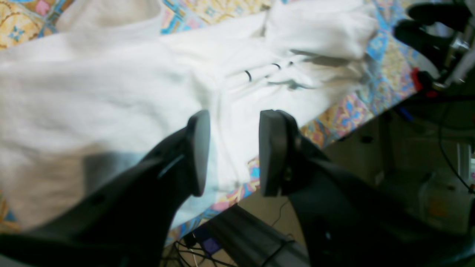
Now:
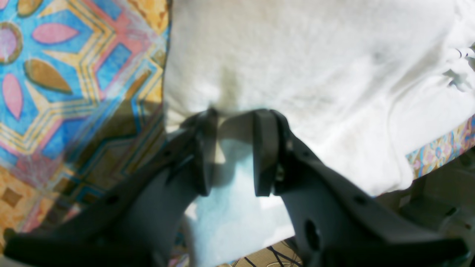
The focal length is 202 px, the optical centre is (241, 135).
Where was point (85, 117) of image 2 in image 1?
out of view
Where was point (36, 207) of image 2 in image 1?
out of view
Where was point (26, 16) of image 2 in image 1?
out of view
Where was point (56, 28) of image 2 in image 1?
out of view
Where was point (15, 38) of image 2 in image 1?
out of view
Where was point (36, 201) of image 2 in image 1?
out of view
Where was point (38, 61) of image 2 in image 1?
out of view
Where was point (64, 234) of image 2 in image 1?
on the gripper
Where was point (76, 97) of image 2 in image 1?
out of view
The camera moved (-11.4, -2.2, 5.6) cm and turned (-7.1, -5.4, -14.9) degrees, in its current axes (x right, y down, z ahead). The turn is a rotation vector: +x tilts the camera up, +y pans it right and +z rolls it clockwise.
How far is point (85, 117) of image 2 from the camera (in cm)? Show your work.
Match in image 1: out of view, so can't triangulate
Depth by eye ≈ 9.4 cm
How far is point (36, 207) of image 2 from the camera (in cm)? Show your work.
Match in image 1: out of view, so can't triangulate
Depth by eye ≈ 9.6 cm
